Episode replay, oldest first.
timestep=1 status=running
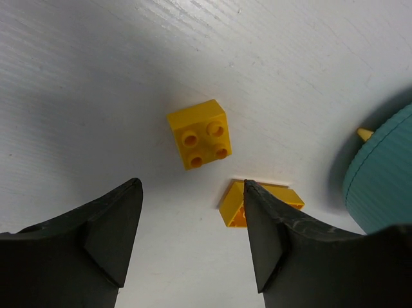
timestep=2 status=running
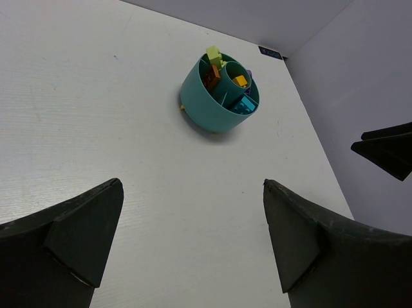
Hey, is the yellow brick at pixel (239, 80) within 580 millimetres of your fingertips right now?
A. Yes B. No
A. Yes
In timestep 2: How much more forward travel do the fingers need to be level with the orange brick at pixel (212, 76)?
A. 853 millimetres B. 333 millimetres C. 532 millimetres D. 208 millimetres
B. 333 millimetres
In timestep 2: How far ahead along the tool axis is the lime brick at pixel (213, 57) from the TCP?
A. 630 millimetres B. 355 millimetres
B. 355 millimetres
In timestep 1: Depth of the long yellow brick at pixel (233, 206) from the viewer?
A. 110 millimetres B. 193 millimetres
B. 193 millimetres
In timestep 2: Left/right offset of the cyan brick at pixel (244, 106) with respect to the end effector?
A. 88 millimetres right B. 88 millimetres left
A. 88 millimetres right
